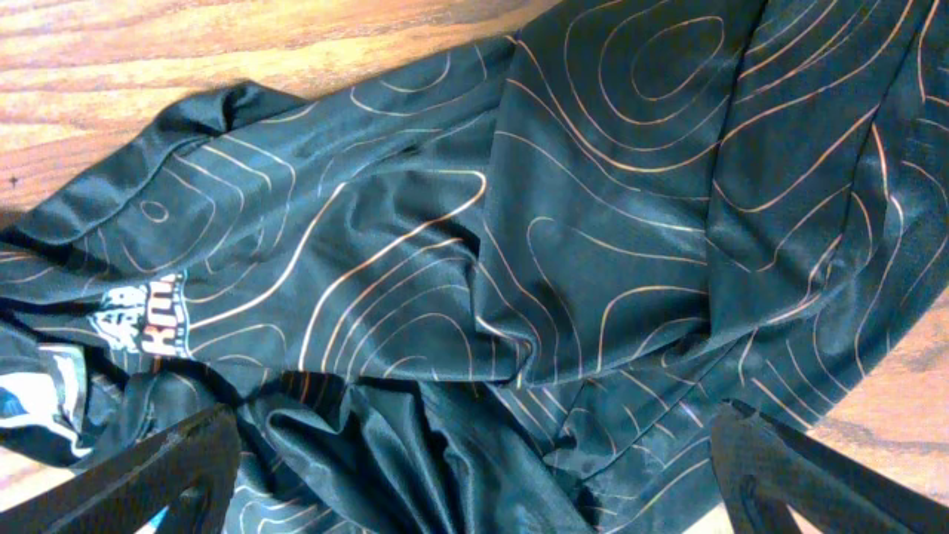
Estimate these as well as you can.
Is the jersey located at (x=593, y=223) rightward of where the gripper currently is? Answer: Yep
